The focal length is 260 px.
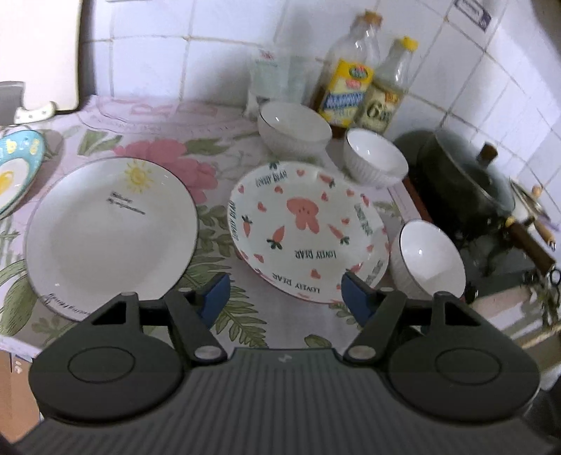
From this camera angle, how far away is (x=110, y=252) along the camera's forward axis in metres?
0.220

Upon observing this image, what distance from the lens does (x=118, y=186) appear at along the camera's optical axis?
0.262 m

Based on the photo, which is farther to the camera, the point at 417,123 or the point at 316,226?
the point at 417,123

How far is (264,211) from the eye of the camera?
1.058 ft

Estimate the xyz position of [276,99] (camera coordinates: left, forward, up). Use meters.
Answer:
(0.012, 0.422, 0.203)

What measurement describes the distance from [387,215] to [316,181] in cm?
13.1

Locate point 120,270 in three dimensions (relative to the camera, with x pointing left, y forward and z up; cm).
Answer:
(15.7, 21.6, -5.2)

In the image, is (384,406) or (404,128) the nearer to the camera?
(384,406)

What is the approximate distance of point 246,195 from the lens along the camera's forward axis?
30.8cm

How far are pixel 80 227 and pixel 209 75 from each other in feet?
1.120

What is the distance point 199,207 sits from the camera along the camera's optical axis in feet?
0.989

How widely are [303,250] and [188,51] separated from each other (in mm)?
382

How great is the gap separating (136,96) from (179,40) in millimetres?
141

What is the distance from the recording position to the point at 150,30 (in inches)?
12.58

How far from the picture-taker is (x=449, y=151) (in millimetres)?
406

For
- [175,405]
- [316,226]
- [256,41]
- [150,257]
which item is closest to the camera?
[175,405]

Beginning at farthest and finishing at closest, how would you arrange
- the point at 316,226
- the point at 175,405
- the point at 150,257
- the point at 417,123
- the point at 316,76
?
the point at 417,123 → the point at 316,76 → the point at 316,226 → the point at 150,257 → the point at 175,405

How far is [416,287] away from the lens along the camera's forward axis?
0.780 feet

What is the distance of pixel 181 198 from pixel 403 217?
13.27 inches

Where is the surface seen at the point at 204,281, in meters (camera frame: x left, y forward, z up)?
(0.078, 0.247, -0.064)

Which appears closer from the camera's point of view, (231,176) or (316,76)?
(231,176)

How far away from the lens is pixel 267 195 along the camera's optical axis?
1.093ft

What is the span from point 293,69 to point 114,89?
34.7 centimetres
